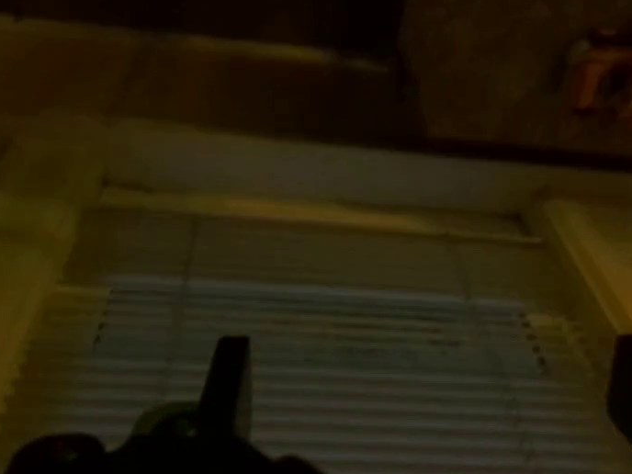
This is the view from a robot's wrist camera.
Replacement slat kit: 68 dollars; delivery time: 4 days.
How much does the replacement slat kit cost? The replacement slat kit costs 68 dollars.
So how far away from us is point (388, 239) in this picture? Approximately 86.6 cm.
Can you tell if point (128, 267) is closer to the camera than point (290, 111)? Yes.
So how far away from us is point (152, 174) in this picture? Approximately 90.4 cm.
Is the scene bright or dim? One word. Dim
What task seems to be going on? Unclear; the gripper is near a window
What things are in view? A window with horizontal blinds, a pale frame around it, a small orange object at the upper right, and dark gripper parts along the edges.
